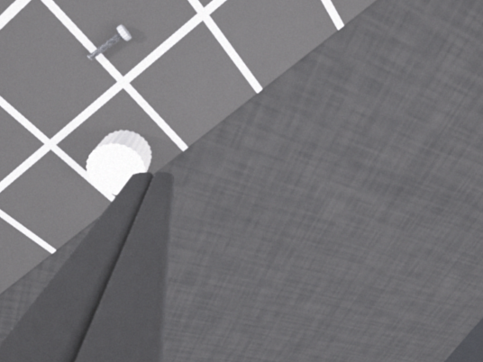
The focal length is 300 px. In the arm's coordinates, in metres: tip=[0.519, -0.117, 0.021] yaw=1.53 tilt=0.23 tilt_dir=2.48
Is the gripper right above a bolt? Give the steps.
Bolt: pixel (111, 41)
Going straight down, the gripper lands at: (171, 120)
Offset right in the image ≈ -0.025 m
Offset up in the image ≈ 0.042 m
Image right, in the arm's axes = (cos(yaw), sin(yaw)) = (cos(1.53), sin(1.53)) = (0.041, 0.999)
Image up, in the arm's axes = (-sin(yaw), cos(yaw)) = (-0.999, 0.041)
Move = offset right * image right + offset up * image up = -0.025 * (0.041, 0.999) + 0.042 * (-0.999, 0.041) = (-0.043, -0.023) m
Goal = tip + move = (0.519, -0.117) + (-0.043, -0.023) = (0.476, -0.140) m
Distance to move = sqrt((-0.043)^2 + (-0.023)^2) = 0.049 m
Lined up (within 0.02 m)? 0.049 >= 0.02, so no
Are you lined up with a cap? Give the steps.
Cap: pixel (118, 160)
Going straight down, the gripper lands at: (171, 120)
Offset right in the image ≈ -0.025 m
Offset up in the image ≈ -0.014 m
Image right, in the arm's axes = (cos(yaw), sin(yaw)) = (cos(1.53), sin(1.53)) = (0.041, 0.999)
Image up, in the arm's axes = (-sin(yaw), cos(yaw)) = (-0.999, 0.041)
Move = offset right * image right + offset up * image up = -0.025 * (0.041, 0.999) + (-0.014) * (-0.999, 0.041) = (0.013, -0.026) m
Goal = tip + move = (0.519, -0.117) + (0.013, -0.026) = (0.532, -0.143) m
Distance to move = sqrt(0.013^2 + (-0.026)^2) = 0.029 m
Lined up (within 0.02 m)? 0.029 >= 0.02, so no
